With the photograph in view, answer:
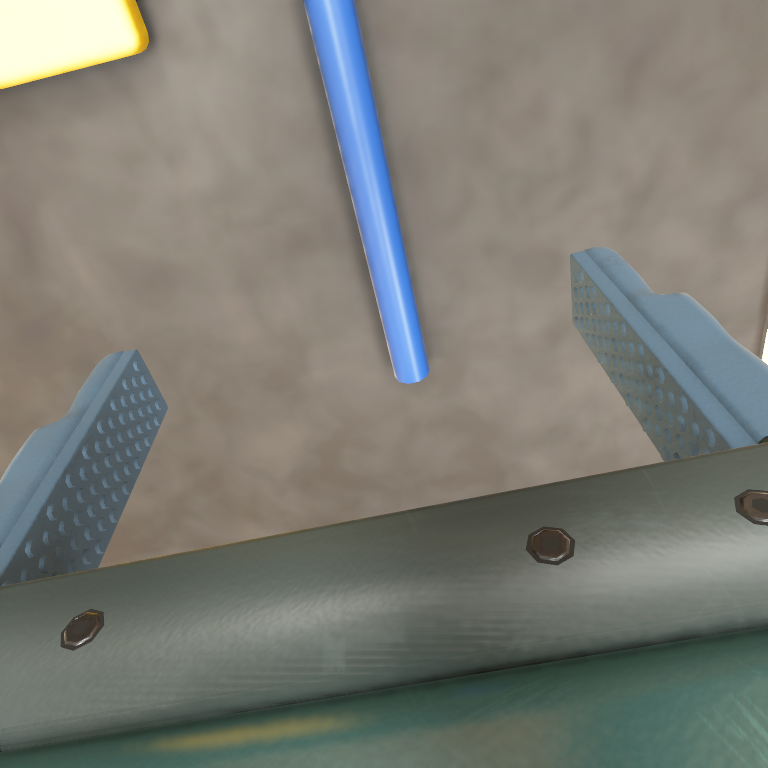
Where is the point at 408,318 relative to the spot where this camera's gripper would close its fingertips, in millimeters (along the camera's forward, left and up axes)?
(151, -20, 21)

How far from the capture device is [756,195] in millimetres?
294

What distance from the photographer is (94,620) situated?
63mm

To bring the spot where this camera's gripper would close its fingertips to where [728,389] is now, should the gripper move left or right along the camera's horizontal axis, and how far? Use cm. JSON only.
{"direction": "right", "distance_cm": 6.0}

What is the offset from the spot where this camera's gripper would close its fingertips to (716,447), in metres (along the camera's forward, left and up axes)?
(-0.066, -0.056, -0.022)

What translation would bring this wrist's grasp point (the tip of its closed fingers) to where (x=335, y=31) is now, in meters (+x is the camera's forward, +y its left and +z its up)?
(0.077, 0.012, 0.126)

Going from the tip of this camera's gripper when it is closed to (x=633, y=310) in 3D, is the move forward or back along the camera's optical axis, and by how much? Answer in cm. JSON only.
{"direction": "back", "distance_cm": 3.7}

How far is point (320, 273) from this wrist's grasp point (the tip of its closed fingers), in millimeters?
163

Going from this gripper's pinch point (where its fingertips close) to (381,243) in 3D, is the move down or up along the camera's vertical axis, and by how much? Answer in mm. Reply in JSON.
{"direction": "up", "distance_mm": 54}

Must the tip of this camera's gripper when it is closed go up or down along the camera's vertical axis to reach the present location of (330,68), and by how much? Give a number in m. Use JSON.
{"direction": "up", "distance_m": 0.116}

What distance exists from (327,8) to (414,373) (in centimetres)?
17.3

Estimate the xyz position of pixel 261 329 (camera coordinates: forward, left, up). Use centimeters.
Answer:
(32.3, 6.8, 3.0)

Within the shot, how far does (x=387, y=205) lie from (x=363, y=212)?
0.038ft

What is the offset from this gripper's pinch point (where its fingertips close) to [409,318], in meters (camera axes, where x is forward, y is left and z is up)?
(0.151, -0.021, 0.021)

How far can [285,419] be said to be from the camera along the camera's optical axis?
359 millimetres

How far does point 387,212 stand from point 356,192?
17 millimetres

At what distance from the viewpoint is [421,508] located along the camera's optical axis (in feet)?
0.22

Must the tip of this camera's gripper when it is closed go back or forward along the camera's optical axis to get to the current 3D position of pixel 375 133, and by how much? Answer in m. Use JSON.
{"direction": "forward", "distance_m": 0.102}

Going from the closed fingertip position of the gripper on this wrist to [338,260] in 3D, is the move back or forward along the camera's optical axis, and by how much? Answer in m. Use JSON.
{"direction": "forward", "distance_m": 0.151}

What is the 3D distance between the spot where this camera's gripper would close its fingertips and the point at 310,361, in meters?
0.19
